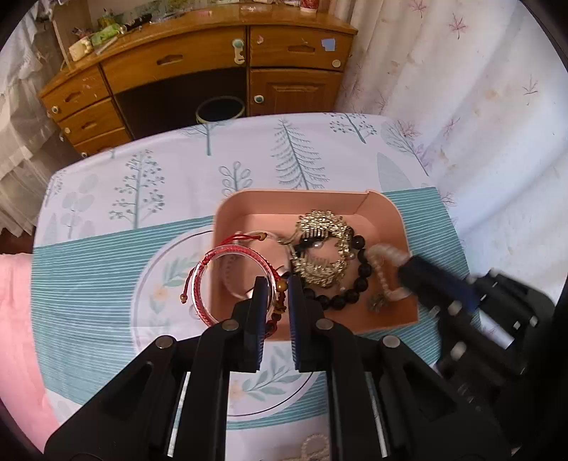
**Question:** Distance of the gold comb seen at (321, 245) from the lens? Roughly is fine. Tell me briefly.
**Answer:** Maybe 9 in.

**Question:** Which lies at a shorter distance from the camera: the tree-print cloth seen at (142, 184) or the pink tray seen at (391, 213)? Tell me briefly.
**Answer:** The pink tray is the nearer one.

**Question:** So how far is the spot at (340, 205) from the tree-print cloth seen at (142, 184)? Roughly is fine. Tell me briefly.
**Answer:** Roughly 10 in in a straight line.

